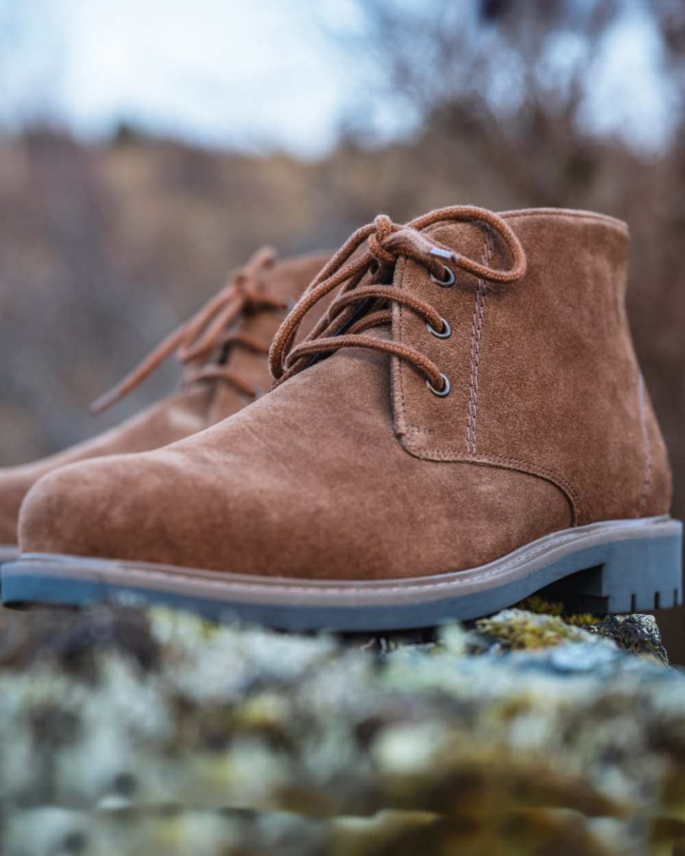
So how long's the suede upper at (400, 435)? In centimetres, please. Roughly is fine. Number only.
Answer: 25
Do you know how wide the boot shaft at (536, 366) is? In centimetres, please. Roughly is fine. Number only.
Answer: 11
